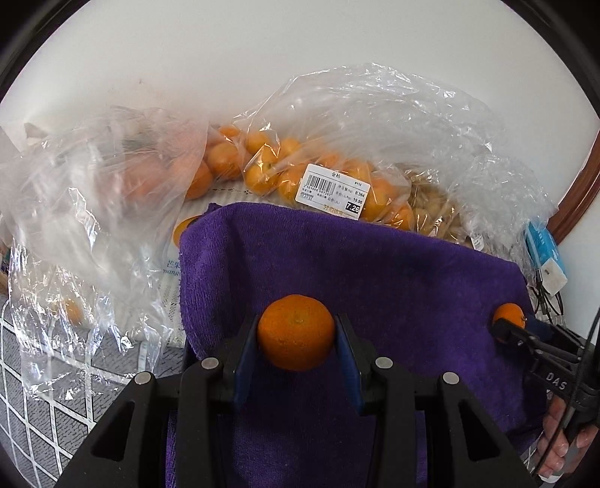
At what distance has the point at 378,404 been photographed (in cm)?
6.1

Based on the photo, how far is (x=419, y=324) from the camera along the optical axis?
0.154 metres

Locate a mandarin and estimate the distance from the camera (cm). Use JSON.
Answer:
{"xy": [296, 332], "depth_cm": 10.0}

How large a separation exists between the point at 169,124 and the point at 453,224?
0.948ft

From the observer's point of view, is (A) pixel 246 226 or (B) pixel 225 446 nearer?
(B) pixel 225 446

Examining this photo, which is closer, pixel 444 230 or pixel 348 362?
pixel 348 362

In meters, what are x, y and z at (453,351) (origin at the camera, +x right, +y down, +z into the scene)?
(0.127, 0.073, 0.146)

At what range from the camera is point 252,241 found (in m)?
0.145

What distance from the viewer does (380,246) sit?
160mm

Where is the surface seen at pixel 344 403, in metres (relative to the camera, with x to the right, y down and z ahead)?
(0.028, 0.084, 0.115)

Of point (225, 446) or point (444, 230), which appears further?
point (444, 230)

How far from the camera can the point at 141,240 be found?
0.120 m

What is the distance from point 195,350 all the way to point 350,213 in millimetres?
158

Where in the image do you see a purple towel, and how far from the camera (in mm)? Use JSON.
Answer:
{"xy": [375, 262], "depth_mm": 164}

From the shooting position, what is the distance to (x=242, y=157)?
0.632 feet

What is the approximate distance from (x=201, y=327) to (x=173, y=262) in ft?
0.241

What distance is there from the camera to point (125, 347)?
0.342 ft

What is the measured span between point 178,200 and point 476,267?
0.857ft

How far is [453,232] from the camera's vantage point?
0.627 feet
